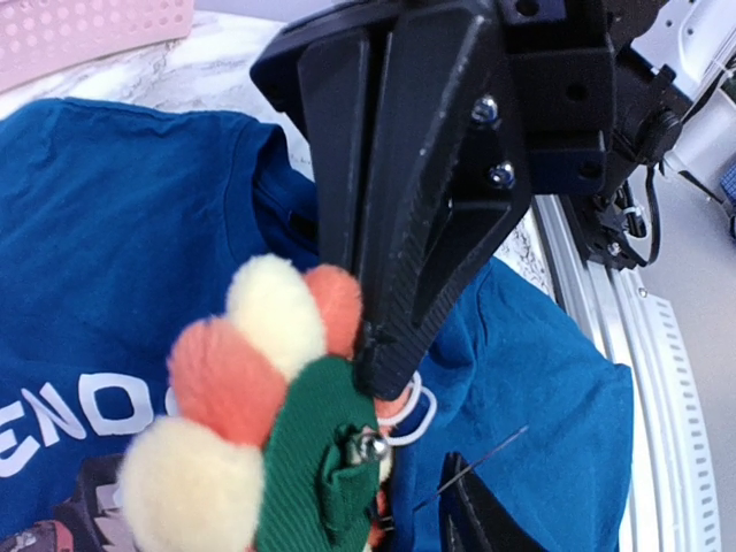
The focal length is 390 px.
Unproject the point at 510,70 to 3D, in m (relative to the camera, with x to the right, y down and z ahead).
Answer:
(0.035, -0.048, 0.081)

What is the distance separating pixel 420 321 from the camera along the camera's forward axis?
7.7cm

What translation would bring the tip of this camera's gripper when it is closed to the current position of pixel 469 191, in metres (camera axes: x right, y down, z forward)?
(0.027, -0.073, 0.006)

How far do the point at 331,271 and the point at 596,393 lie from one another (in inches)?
8.10

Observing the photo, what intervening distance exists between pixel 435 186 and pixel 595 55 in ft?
0.18

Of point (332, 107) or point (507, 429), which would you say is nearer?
point (332, 107)

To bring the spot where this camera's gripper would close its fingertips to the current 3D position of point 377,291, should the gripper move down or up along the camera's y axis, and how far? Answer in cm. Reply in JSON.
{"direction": "up", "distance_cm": 4.9}

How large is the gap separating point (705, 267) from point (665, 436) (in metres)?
0.29

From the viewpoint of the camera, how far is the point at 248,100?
10.57 inches

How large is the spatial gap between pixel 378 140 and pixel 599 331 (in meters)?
0.25

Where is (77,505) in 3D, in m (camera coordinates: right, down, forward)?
(-0.104, 0.085, 0.098)

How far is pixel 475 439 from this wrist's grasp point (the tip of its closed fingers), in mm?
85

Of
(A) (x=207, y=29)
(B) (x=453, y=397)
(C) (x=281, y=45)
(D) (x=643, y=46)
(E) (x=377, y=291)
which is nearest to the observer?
(E) (x=377, y=291)

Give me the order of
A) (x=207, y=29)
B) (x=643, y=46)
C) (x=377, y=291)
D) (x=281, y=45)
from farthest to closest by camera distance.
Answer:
(x=207, y=29) → (x=643, y=46) → (x=281, y=45) → (x=377, y=291)

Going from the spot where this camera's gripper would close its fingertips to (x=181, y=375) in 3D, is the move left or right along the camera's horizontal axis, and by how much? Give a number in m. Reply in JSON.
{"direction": "left", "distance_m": 0.020}

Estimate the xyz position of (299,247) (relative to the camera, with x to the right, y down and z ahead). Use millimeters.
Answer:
(-32, -11, 193)

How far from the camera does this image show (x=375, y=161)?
70mm

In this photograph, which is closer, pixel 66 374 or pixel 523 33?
pixel 523 33

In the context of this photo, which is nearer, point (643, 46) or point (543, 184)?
point (543, 184)

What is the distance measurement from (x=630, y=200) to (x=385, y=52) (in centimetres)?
41.0

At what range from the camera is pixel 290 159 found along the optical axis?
235 millimetres

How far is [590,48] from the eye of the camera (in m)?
0.07

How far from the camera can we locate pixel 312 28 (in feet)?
0.31

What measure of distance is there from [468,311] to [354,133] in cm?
13.8

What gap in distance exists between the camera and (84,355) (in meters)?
0.13

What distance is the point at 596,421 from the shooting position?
186 mm

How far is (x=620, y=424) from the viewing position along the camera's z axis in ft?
0.63
